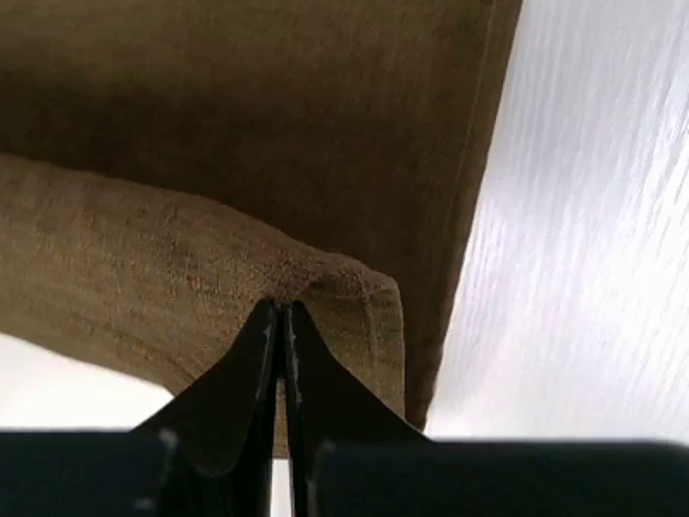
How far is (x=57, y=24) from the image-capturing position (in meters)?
0.220

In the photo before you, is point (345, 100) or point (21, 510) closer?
point (21, 510)

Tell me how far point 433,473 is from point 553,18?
18.2cm

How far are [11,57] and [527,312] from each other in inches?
7.85

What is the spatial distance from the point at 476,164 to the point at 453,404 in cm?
9.2

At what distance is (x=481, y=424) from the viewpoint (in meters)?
0.250

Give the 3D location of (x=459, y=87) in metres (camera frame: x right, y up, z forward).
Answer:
(0.033, 0.050, 0.198)

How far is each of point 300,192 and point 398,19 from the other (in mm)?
61

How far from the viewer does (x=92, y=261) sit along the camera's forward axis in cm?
19.6

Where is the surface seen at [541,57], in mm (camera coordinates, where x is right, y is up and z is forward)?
(56, 57, 194)

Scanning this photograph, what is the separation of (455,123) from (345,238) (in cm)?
5.0

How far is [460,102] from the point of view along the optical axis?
0.200 metres

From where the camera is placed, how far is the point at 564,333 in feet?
0.743

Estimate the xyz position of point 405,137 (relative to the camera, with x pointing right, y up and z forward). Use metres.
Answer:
(0.018, 0.037, 0.206)

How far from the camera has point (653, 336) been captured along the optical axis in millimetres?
218

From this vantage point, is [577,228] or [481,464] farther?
[577,228]

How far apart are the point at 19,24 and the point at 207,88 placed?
0.074m

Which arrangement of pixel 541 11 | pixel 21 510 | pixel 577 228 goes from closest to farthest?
pixel 21 510
pixel 541 11
pixel 577 228

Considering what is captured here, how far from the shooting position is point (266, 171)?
8.59 inches

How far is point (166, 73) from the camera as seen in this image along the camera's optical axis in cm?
21.7

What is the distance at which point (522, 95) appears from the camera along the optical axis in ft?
0.655

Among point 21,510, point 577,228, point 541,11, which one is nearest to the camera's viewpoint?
point 21,510
